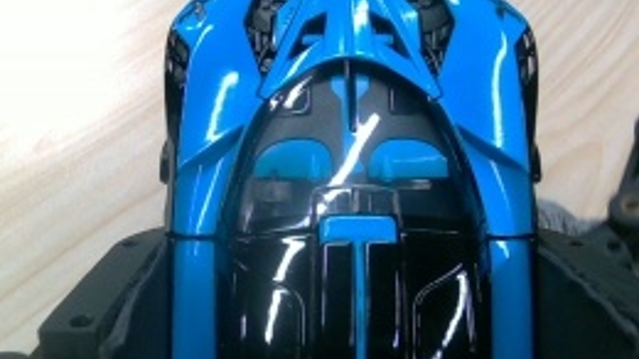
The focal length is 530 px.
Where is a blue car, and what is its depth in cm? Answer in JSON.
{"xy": [350, 153], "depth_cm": 8.3}
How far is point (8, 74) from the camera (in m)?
0.249
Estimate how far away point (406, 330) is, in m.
0.078
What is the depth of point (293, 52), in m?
0.087
